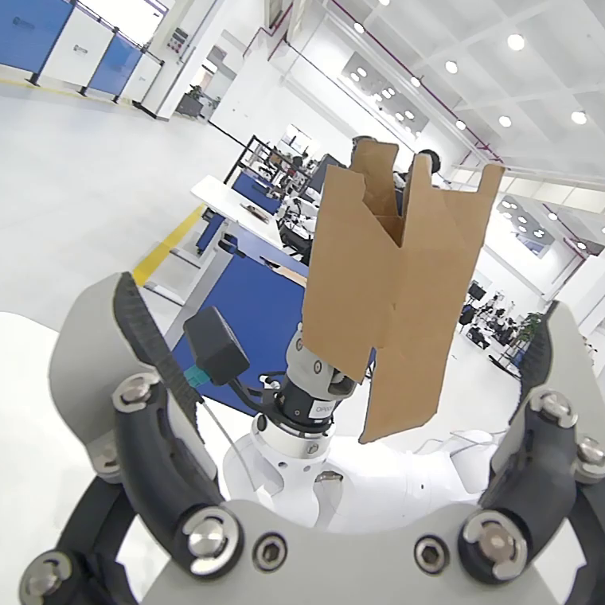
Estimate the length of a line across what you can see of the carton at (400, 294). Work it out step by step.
Actual size ≈ 11.9 cm
Edges: (309, 269), (459, 311)
Size in the image = sqrt((459 - 309)^2 + (311 - 269)^2) = 156 px
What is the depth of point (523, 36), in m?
4.269
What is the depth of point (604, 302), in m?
5.489
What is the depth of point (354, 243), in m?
0.267
